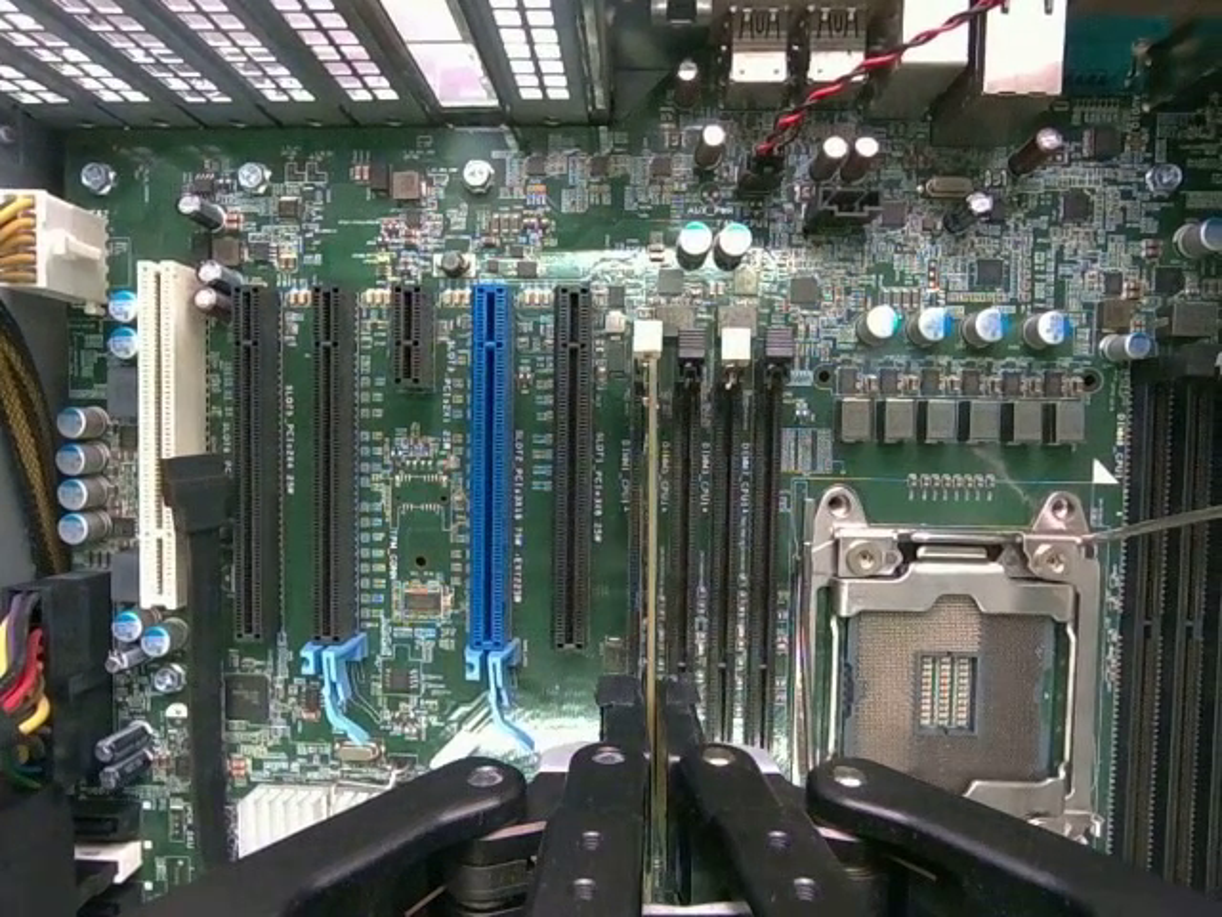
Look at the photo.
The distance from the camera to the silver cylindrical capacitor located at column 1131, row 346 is 181 millimeters.
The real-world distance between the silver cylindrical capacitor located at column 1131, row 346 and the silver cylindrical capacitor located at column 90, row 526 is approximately 265 millimeters.
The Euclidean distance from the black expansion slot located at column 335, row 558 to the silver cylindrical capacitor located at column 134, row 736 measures 75 millimeters.
